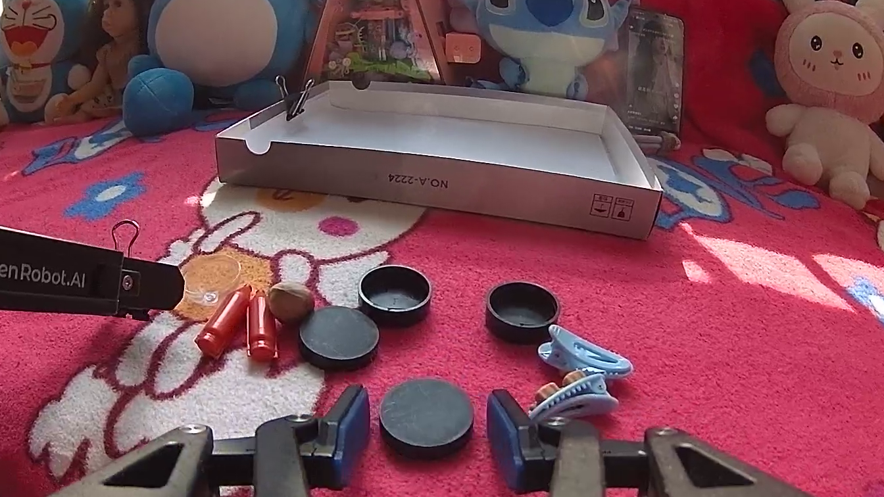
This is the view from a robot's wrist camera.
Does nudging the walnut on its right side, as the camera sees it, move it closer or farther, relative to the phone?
farther
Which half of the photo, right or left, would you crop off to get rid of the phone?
right
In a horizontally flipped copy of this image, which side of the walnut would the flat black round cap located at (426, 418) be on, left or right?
left
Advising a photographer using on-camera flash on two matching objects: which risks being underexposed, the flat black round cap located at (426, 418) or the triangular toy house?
the triangular toy house
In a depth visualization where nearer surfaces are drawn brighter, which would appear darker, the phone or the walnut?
the phone
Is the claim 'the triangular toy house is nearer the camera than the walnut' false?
yes
